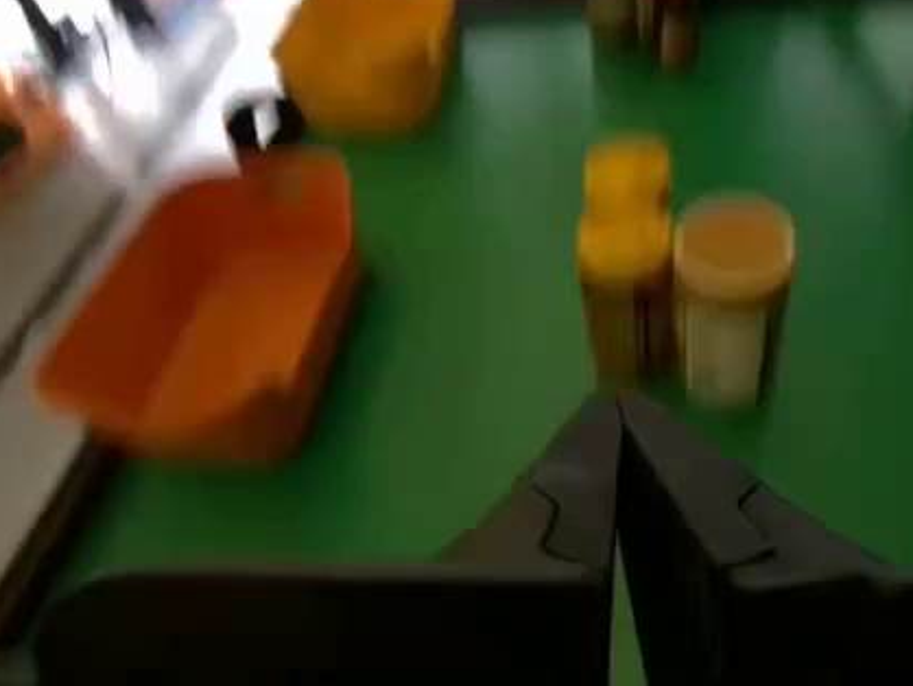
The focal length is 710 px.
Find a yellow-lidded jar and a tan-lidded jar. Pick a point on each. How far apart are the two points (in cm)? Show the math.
Yellow-lidded jar: at (630, 160), depth ≈ 39.6 cm
Tan-lidded jar: at (732, 250), depth ≈ 34.9 cm
Gap across the image ≈ 7.0 cm
Depth gap = 39.6 − 34.9 = 4.7 cm
Total distance = √(gap across the image² + depth gap²) = √(7.0² + 4.7²) = 8.4 cm
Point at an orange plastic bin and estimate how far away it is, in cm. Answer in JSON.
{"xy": [188, 357], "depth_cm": 48.2}
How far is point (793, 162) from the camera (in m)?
0.525
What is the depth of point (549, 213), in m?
0.527
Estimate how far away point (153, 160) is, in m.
2.083
